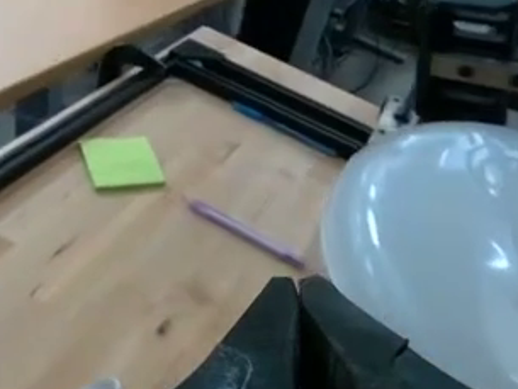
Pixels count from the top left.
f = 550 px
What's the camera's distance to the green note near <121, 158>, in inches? It's roughly 23.0 in from the lens.
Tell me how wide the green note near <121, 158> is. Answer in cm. Roughly 7.5 cm.
